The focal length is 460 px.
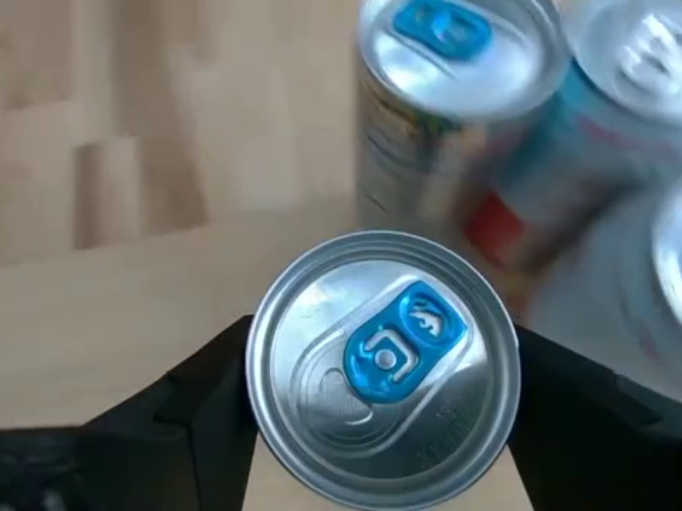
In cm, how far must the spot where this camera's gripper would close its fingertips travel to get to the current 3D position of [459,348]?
2.4

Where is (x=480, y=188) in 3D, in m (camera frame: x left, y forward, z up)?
(-0.045, 0.149, 0.022)

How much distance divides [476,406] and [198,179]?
261 millimetres

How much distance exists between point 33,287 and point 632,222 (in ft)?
0.861

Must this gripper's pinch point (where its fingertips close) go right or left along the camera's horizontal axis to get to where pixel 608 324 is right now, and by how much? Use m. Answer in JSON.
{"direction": "right", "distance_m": 0.060}

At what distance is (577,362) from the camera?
0.079 metres

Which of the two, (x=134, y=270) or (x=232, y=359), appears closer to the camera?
(x=232, y=359)

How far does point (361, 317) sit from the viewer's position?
0.090m

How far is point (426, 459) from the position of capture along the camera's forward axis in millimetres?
81

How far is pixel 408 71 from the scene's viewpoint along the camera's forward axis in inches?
4.41

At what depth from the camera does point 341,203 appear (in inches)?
9.67

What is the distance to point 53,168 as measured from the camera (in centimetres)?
30.8

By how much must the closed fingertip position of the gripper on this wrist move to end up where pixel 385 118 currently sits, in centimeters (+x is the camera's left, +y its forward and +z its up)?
(-0.1, 1.0, 5.4)

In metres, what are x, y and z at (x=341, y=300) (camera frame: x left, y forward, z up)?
(0.000, 0.092, -0.009)

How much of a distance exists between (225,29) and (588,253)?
0.315m

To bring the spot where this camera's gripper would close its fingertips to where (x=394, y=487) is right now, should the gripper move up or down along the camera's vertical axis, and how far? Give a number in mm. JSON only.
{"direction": "down", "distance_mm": 22}

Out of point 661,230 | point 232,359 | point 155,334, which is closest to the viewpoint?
point 232,359

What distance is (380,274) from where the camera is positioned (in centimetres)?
9.4

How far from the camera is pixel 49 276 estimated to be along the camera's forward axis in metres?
0.237

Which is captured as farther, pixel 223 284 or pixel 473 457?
pixel 223 284

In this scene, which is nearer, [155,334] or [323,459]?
[323,459]

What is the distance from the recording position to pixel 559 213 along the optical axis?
16.1 cm

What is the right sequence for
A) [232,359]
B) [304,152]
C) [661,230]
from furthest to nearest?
[304,152] → [661,230] → [232,359]

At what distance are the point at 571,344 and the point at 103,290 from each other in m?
0.214

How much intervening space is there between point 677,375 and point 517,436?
0.176 feet

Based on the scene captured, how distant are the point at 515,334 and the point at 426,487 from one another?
0.105 ft

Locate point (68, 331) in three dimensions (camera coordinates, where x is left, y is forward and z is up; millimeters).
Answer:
(135, 228, -38)
